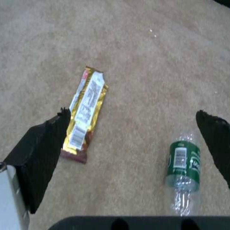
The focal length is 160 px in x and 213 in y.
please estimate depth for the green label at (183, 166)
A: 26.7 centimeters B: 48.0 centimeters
A
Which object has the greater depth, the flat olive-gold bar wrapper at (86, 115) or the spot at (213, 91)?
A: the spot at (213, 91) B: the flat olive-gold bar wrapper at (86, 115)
A
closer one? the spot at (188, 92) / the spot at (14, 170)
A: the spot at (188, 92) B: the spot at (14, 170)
B
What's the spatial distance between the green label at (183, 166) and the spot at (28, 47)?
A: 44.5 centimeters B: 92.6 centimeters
A
